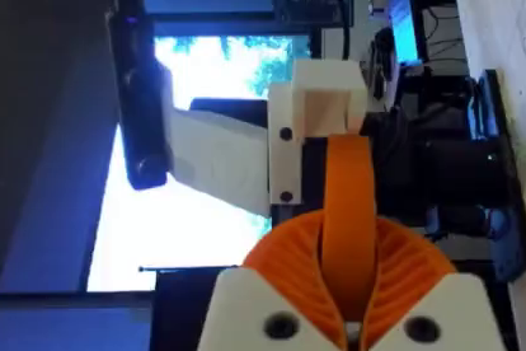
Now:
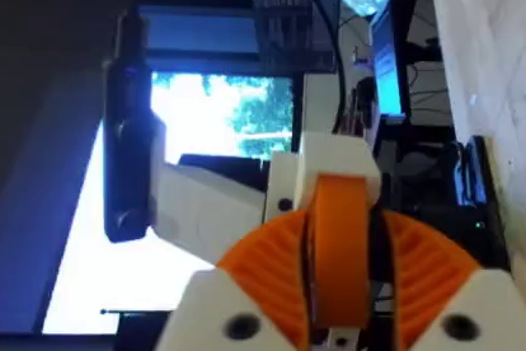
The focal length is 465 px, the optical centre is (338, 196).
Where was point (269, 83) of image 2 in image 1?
[289, 43]
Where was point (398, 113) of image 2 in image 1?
[415, 60]
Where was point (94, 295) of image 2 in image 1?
[131, 257]
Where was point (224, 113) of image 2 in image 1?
[244, 77]
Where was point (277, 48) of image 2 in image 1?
[291, 3]
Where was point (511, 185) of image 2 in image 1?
[522, 115]
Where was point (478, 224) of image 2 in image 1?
[490, 156]
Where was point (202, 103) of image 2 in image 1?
[222, 68]
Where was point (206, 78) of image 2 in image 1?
[225, 42]
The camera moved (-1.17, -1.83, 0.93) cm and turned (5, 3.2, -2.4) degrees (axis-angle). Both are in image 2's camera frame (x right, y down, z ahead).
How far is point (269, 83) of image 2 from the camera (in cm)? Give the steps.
Same point in image 1: (289, 43)
Lens distortion: small
Corrected for the turn = (289, 43) rotated by (-5, -3.2, 2.4) degrees = (270, 84)
Disparity in x = 270 − 269 = 1 px, too small to triangulate
Depth by eye ≈ 305.0 cm
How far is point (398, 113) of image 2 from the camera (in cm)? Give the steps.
Same point in image 1: (415, 60)
Lens distortion: small
Corrected for the turn = (415, 60) rotated by (-5, -3.2, 2.4) degrees = (392, 107)
Disparity in x = 392 − 398 = -6 px, too small to triangulate
Depth by eye ≈ 97.0 cm
